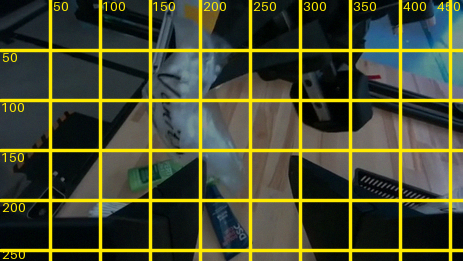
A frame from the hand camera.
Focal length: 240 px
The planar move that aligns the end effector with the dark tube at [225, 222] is 20 millimetres to the left and 192 millimetres down.
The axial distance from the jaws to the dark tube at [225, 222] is 181 millimetres.
